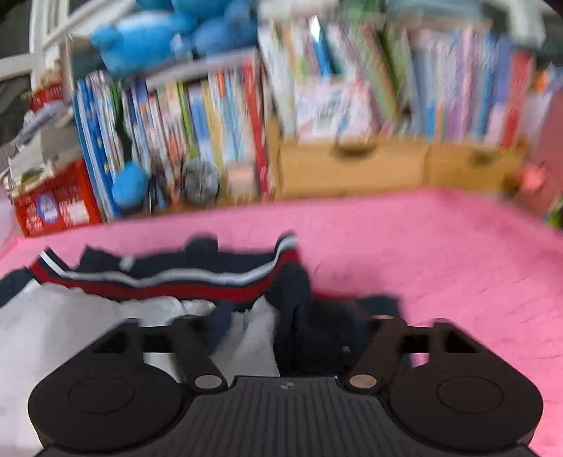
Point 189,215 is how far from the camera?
0.395 m.

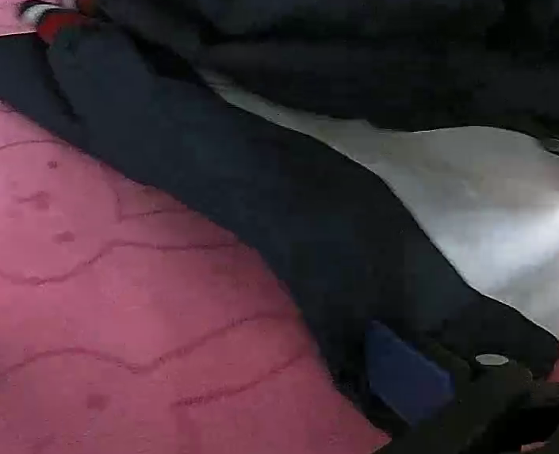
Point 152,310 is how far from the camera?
0.161 m.

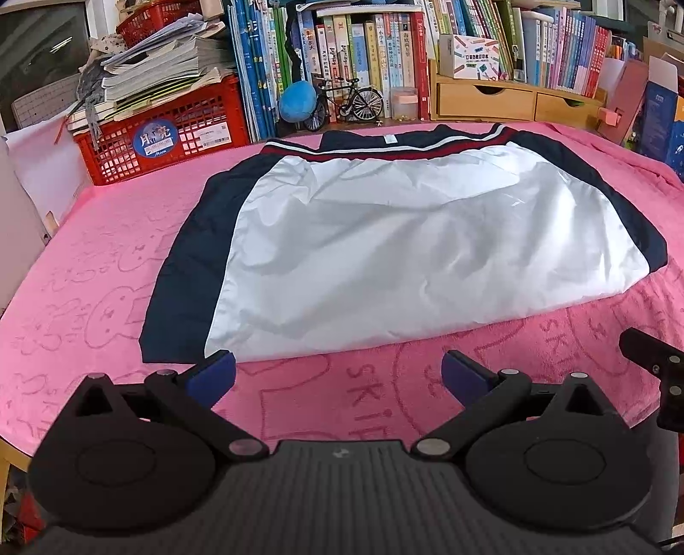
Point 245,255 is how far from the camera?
0.220 m.

